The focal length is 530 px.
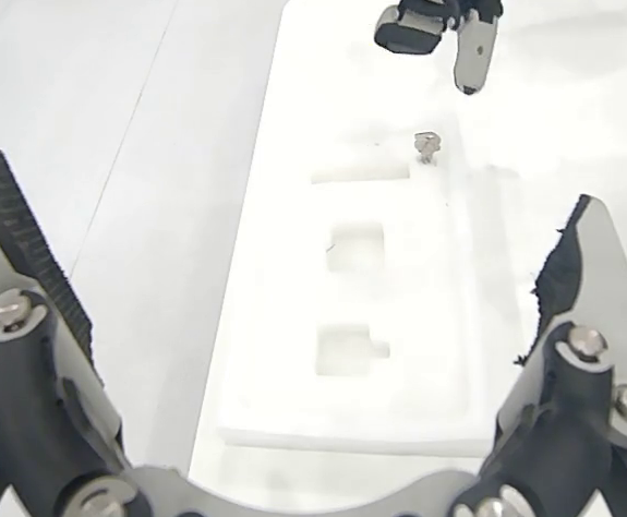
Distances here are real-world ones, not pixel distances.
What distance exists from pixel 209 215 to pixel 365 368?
0.98 metres

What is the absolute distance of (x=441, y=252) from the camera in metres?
0.44

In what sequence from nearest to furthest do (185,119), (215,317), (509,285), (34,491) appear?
(34,491), (509,285), (215,317), (185,119)

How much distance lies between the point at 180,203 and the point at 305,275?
38.64 inches

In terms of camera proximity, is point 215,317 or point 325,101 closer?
point 325,101

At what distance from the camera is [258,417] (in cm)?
41.2

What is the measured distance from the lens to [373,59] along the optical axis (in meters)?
0.63

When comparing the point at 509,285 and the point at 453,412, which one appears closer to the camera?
the point at 453,412

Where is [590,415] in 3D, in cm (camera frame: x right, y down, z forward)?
(4.1, 2.3, 8.1)

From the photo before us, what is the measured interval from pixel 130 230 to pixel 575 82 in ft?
3.67

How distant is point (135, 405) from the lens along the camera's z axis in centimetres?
114.2

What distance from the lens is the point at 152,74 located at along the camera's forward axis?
1643 millimetres

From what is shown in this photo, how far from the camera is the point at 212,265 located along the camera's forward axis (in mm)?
1260

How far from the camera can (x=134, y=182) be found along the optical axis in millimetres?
1431

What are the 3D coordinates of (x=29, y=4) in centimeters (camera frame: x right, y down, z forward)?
(-121.8, -107.0, 204.1)

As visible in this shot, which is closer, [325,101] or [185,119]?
[325,101]

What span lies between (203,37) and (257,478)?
1.60 metres

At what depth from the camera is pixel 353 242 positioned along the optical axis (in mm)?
471

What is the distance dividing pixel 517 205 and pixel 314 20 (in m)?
0.40

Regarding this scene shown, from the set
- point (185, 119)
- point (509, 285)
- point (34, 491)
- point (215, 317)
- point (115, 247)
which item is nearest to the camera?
point (34, 491)

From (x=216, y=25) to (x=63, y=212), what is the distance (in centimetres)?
81.2

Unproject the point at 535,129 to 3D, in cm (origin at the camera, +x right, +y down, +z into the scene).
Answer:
(23.0, -13.2, 52.5)

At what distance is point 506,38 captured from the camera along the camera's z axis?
598 mm
